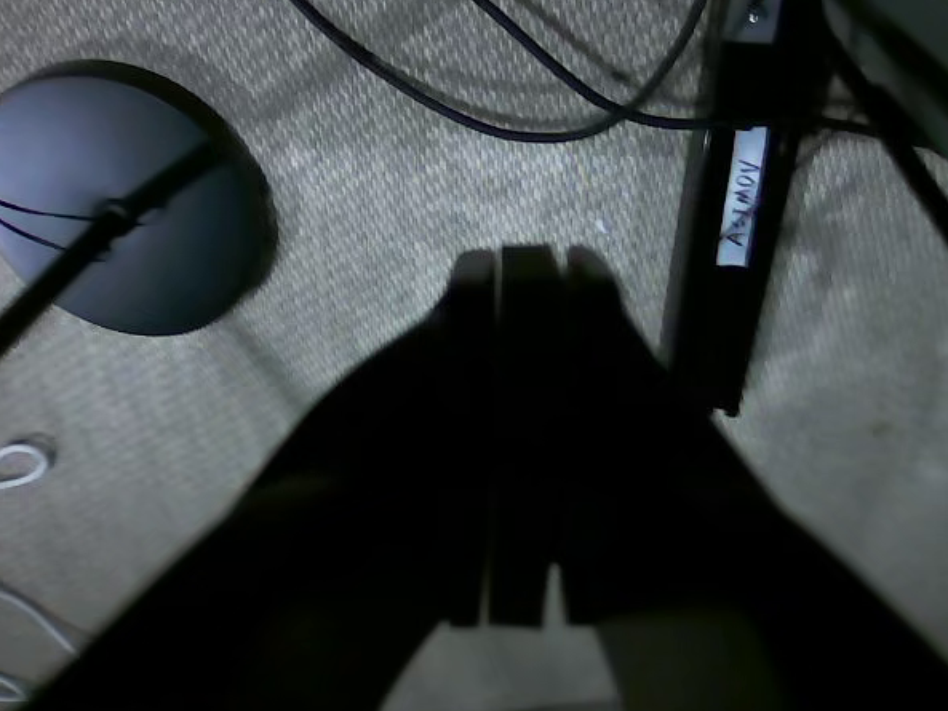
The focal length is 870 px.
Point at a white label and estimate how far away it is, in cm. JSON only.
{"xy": [740, 237], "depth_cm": 68.8}
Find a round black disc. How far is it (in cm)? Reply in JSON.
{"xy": [122, 197], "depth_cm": 72.4}
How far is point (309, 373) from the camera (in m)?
0.844
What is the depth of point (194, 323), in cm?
79.5
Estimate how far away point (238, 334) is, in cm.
82.4
